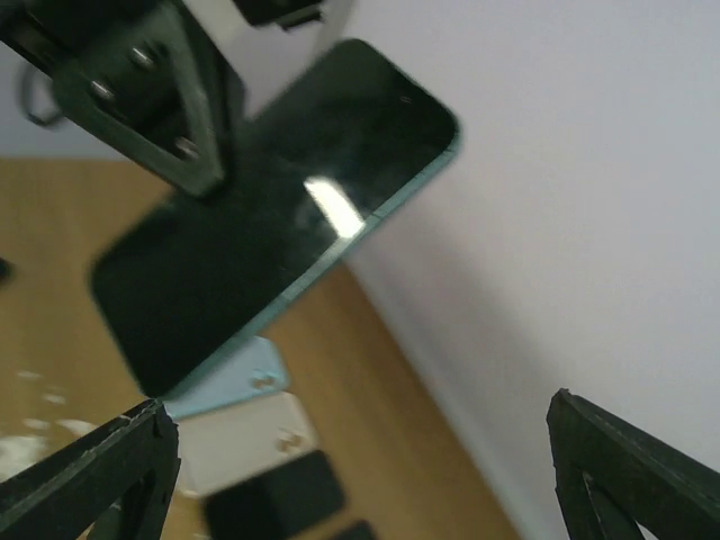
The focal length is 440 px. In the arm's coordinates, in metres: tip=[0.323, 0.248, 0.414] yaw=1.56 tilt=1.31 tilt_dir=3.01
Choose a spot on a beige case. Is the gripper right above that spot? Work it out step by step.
Beige case: pixel (245, 439)
Going straight down, the gripper lands: below the picture
Gap right in the picture ≈ 0.041 m
Gap up in the picture ≈ 0.183 m
Picture right, in the arm's axes = (cos(yaw), sin(yaw)) = (cos(1.56), sin(1.56)) = (0.011, 1.000)
Picture up, in the arm's axes = (-sin(yaw), cos(yaw)) = (-1.000, 0.011)
Move = gap right × picture right + gap up × picture up = 0.041 × (0.011, 1.000) + 0.183 × (-1.000, 0.011) = (-0.183, 0.043) m
Target = tip + move = (0.323, 0.248) + (-0.183, 0.043) = (0.140, 0.291) m
Length of the move = √((-0.183)² + 0.043²) = 0.188 m
Lined up (within 0.02 m)? 0.188 ≥ 0.02, so no
